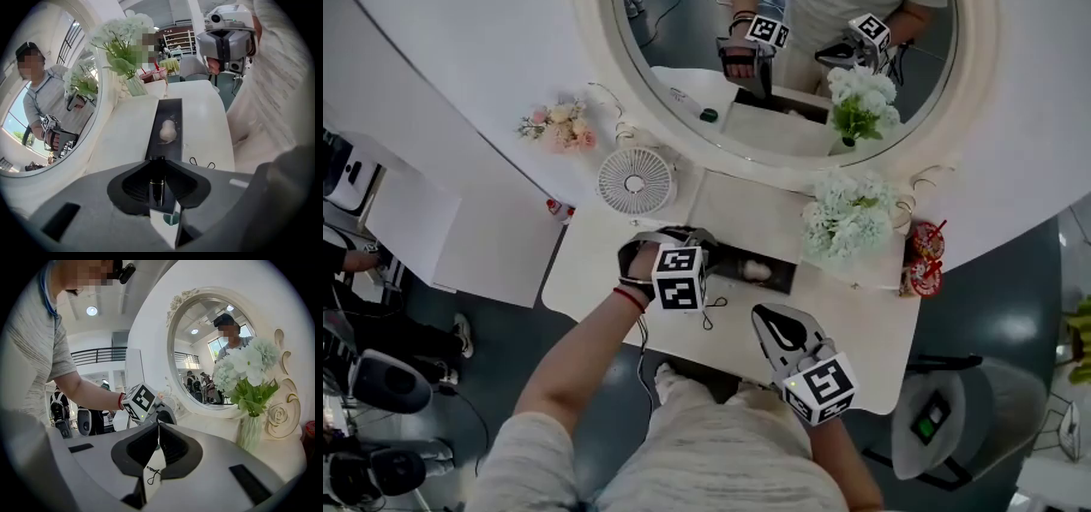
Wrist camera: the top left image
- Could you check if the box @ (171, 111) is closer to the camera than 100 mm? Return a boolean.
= false
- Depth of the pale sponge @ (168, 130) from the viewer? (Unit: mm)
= 168
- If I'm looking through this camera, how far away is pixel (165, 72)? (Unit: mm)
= 391
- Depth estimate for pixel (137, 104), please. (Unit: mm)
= 200
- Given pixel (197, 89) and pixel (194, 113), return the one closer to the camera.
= pixel (194, 113)
